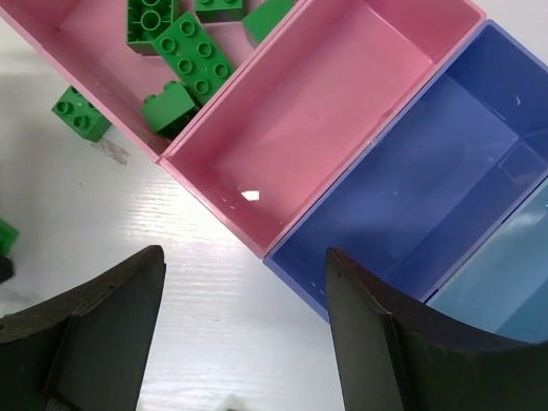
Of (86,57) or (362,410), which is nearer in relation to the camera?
(362,410)

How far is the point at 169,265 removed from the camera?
0.29m

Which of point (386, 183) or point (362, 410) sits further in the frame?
point (386, 183)

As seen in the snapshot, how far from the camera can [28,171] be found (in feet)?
0.96

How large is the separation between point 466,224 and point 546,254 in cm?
7.9

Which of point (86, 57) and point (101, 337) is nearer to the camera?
point (101, 337)

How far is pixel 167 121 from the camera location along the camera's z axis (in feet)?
0.82

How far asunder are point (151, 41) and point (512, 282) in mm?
277

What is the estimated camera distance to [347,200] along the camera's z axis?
0.28 meters

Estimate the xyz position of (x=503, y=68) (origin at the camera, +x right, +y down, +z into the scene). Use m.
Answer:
(0.124, -0.074, 0.225)

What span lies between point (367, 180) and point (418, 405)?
222 mm

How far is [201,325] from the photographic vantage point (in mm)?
286

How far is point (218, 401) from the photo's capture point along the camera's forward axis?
28.5 centimetres

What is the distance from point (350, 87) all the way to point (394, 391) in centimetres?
23.5

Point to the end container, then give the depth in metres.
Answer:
[86, 18], 0.286 metres

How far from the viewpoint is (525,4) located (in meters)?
0.27

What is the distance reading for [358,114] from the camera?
0.906 ft

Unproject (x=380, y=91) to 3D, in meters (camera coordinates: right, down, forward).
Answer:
(0.070, -0.075, 0.275)
